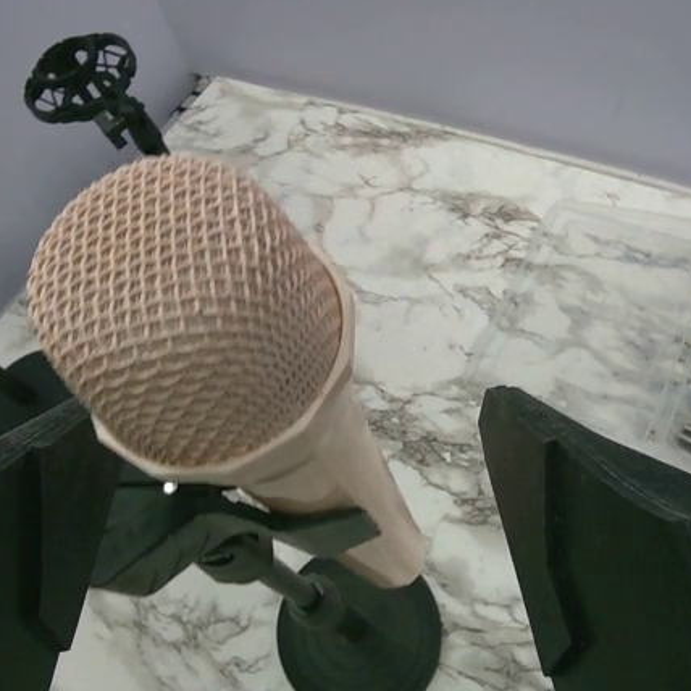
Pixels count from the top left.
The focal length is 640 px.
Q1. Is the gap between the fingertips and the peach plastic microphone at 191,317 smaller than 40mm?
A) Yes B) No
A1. B

